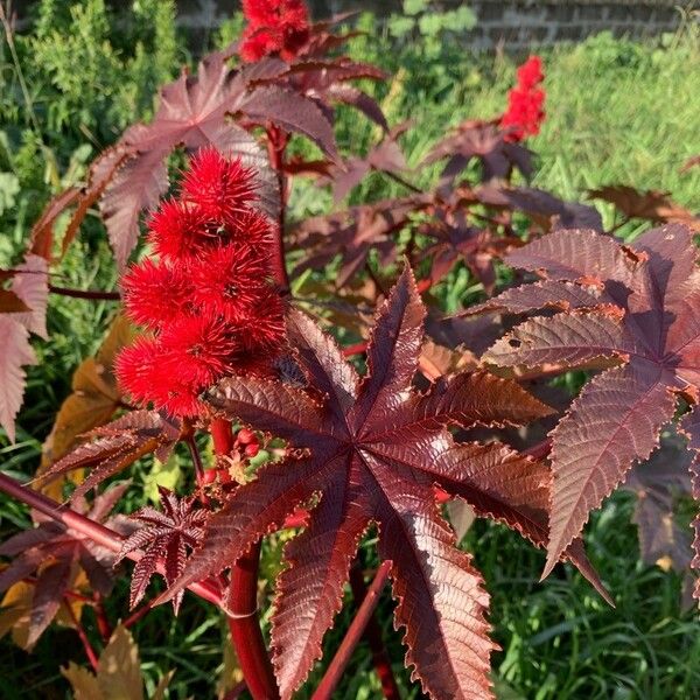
Between point column 78, row 403 and point column 224, row 531, the one that comes first in depth is point column 224, row 531.
The depth of point column 623, row 440 is 66 cm.
The palmate leaf seen at column 380, row 488 appears at a camera distance of 69 cm.
Along the camera's viewing axis, point column 569, row 473 is 65 cm out.
The estimated distance from the palmate leaf seen at column 380, row 488 to point column 78, row 403 is 40 cm.
